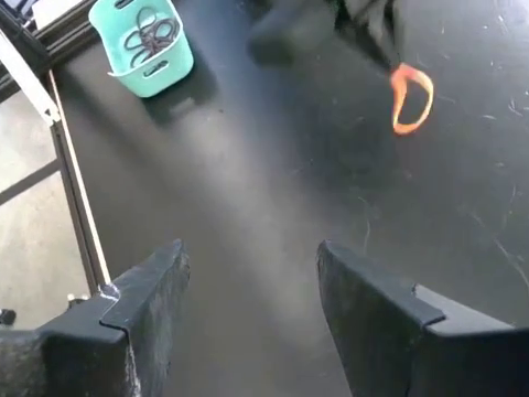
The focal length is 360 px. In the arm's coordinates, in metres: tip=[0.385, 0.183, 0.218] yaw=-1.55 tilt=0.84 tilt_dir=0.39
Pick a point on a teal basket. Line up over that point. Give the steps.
Teal basket: pixel (146, 77)
Where the gripper would land: (338, 318)
Offset right in the image ≈ -0.180 m
Offset up in the image ≈ 0.267 m
Image right, in the arm's axes = (cos(yaw), sin(yaw)) = (cos(-1.55), sin(-1.55)) = (0.021, -1.000)
Image up, in the arm's axes = (-sin(yaw), cos(yaw)) = (1.000, 0.021)
Move = offset right × image right + offset up × image up = -0.180 × (0.021, -1.000) + 0.267 × (1.000, 0.021) = (0.263, 0.186) m
Target = tip + move = (0.385, 0.183) + (0.263, 0.186) = (0.648, 0.369) m
Length of the move = √(0.263² + 0.186²) = 0.322 m
Lined up to begin with (within 0.02 m)? 0.322 ≥ 0.02, so no
